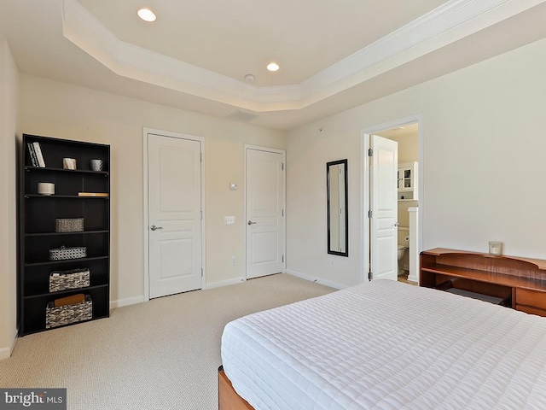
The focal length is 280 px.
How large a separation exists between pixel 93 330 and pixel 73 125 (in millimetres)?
2250

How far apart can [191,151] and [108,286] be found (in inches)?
79.6

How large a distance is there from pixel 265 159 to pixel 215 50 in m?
2.08

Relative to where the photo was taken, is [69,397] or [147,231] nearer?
[69,397]

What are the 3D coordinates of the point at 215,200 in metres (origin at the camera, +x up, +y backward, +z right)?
(0.07, -4.22, -0.88)

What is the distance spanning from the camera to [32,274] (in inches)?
112

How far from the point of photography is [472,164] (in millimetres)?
2744

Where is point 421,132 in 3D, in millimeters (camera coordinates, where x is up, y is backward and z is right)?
(825, -3148, 1694)

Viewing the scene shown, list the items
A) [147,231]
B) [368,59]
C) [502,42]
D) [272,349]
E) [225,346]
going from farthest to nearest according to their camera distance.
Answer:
[147,231] → [368,59] → [502,42] → [225,346] → [272,349]

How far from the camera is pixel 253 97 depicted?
3.93m

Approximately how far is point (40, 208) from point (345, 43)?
143 inches

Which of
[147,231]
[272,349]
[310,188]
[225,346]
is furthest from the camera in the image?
[310,188]

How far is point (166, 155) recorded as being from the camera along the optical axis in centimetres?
378

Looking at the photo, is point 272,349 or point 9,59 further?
point 9,59

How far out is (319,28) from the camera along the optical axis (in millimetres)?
2600

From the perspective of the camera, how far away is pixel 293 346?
118 cm

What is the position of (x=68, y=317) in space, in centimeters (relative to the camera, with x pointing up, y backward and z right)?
(-116, -286, -212)

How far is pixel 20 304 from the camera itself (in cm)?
266

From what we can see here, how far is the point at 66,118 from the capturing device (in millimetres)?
3104

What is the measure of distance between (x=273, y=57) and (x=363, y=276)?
3.00 meters

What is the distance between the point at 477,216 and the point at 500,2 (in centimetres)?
178

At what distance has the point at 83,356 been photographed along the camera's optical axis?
7.43 ft

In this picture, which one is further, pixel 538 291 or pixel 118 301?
pixel 118 301
